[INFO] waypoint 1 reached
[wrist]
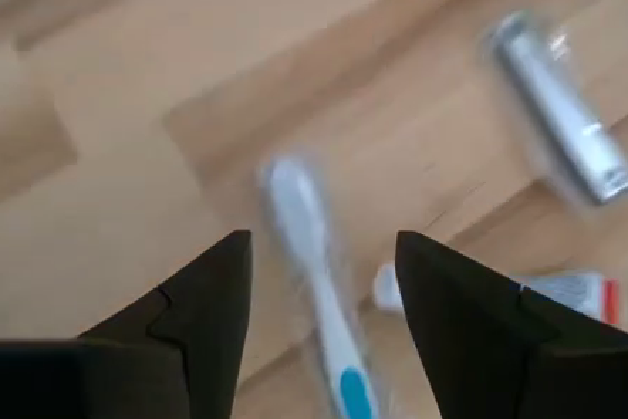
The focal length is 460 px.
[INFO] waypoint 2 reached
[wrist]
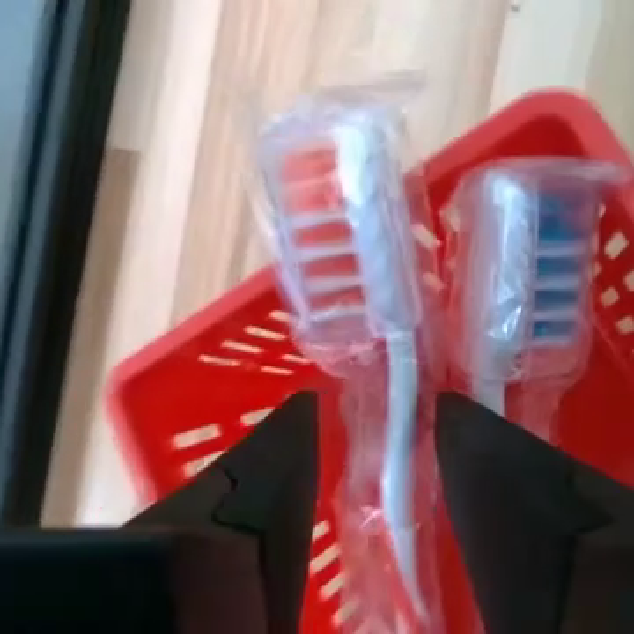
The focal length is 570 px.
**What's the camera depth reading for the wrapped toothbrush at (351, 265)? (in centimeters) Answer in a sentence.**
I'd estimate 9.2cm.

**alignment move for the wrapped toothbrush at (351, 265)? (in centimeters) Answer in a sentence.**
That's 0.6cm left and 3.3cm up.

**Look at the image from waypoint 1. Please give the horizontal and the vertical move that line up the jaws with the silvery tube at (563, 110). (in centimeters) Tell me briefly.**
Just 9.7cm right and 1.9cm up.

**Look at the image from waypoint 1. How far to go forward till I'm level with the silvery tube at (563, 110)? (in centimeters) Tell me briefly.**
Approx. 7.9cm.

